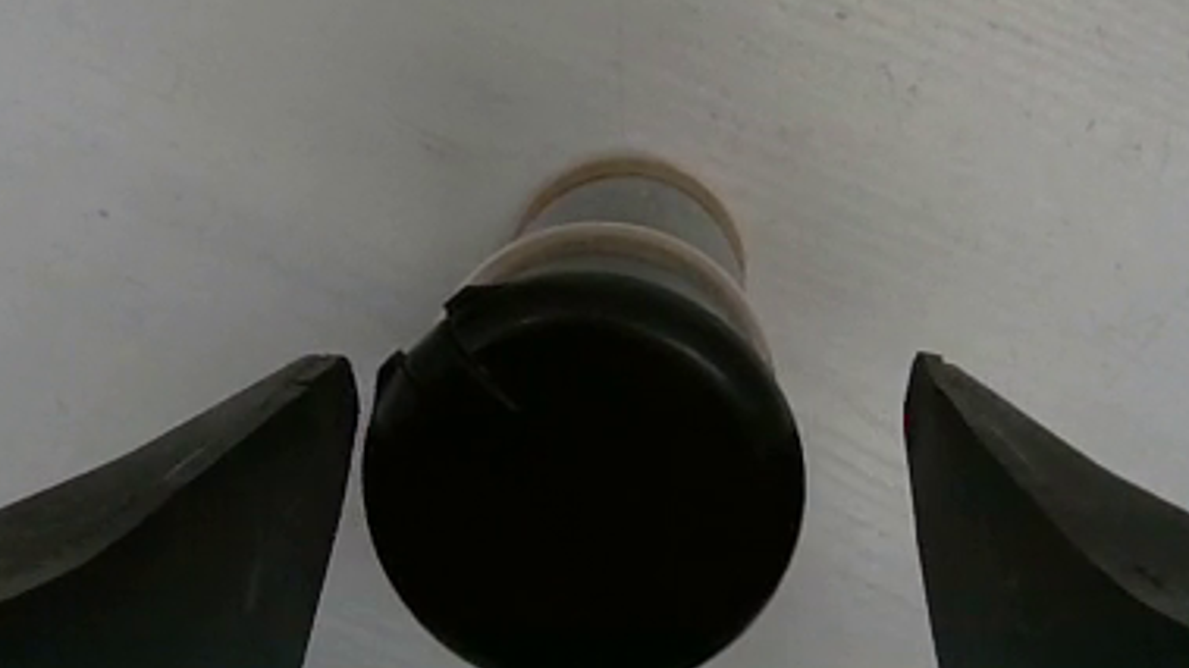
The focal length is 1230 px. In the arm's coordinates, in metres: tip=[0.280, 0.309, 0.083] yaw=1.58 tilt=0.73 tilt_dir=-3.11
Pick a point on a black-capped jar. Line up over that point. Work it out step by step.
Black-capped jar: pixel (585, 490)
Spot straight below the gripper: (626, 393)
Offset right in the picture ≈ -0.001 m
Offset up in the picture ≈ 0.002 m
Picture right, in the arm's axes = (cos(yaw), sin(yaw)) = (cos(1.58), sin(1.58)) = (-0.009, 1.000)
Picture up, in the arm's axes = (-sin(yaw), cos(yaw)) = (-1.000, -0.009)
Move = offset right * picture right + offset up * picture up = -0.001 * (-0.009, 1.000) + 0.002 * (-1.000, -0.009) = (-0.002, -0.001) m
Target = tip + move = (0.280, 0.309) + (-0.002, -0.001) = (0.278, 0.308) m
Length of the move = sqrt((-0.002)^2 + (-0.001)^2) = 0.002 m
Lined up to begin with (within 0.02 m)? 0.002 < 0.02, so yes
